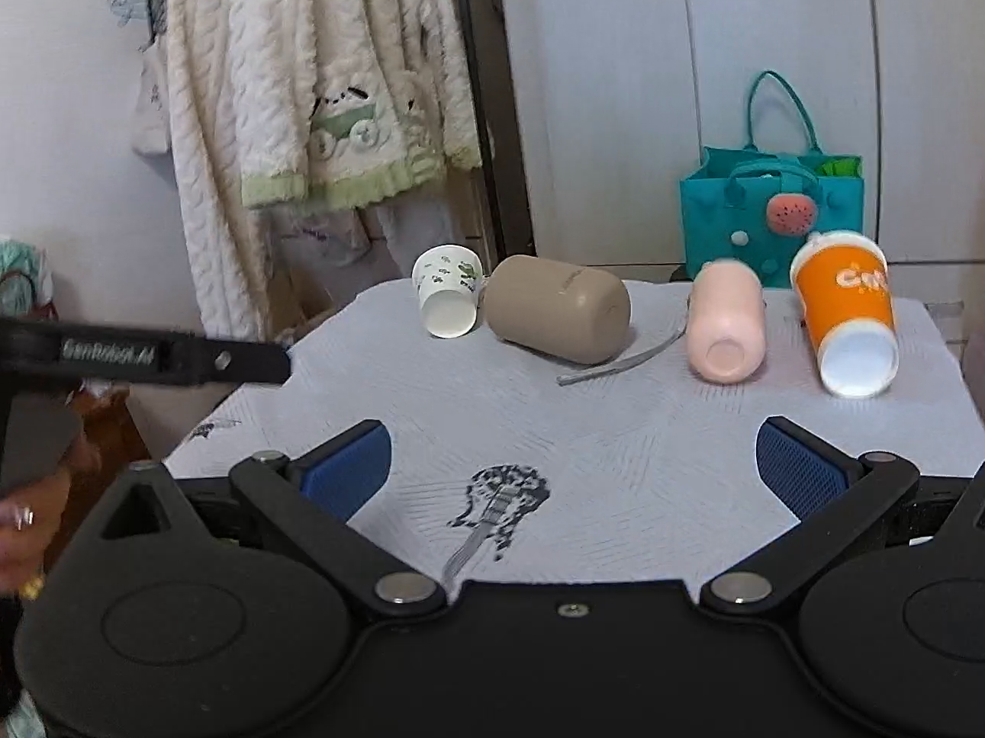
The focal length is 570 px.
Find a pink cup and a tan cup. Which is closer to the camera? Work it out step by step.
Pink cup: at (725, 321), depth ~ 39.3 cm
Tan cup: at (558, 307), depth ~ 43.3 cm
Depths: 39.3 < 43.3
Closer: pink cup
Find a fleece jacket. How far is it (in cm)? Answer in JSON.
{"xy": [337, 73], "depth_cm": 78.8}
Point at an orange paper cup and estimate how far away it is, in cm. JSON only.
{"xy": [851, 313], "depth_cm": 36.5}
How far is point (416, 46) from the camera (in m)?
0.972
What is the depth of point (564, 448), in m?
0.360
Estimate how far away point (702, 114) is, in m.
1.003
